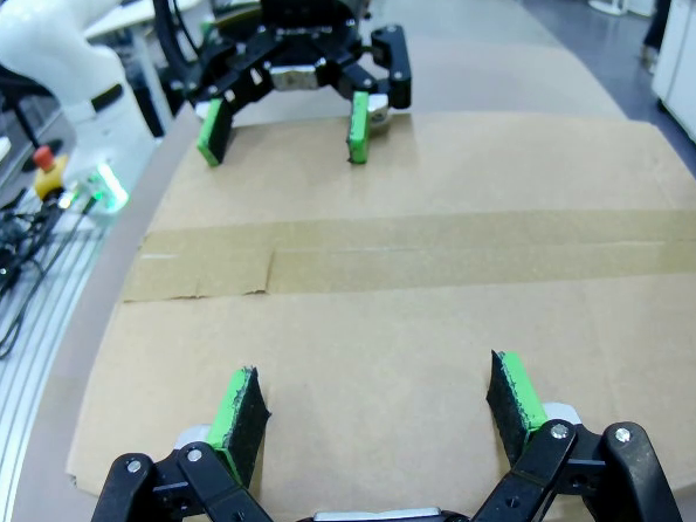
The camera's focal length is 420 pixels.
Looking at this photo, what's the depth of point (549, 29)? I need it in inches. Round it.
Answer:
I'd estimate 100 inches.
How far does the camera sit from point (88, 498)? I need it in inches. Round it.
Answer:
It's roughly 9 inches from the lens.
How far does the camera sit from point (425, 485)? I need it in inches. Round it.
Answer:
It's about 5 inches away.
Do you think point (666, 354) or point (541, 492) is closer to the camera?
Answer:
Point (541, 492) sits closer.
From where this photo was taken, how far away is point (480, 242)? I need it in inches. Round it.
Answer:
8 inches from the camera.
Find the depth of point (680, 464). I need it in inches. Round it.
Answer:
About 5 inches from the camera.
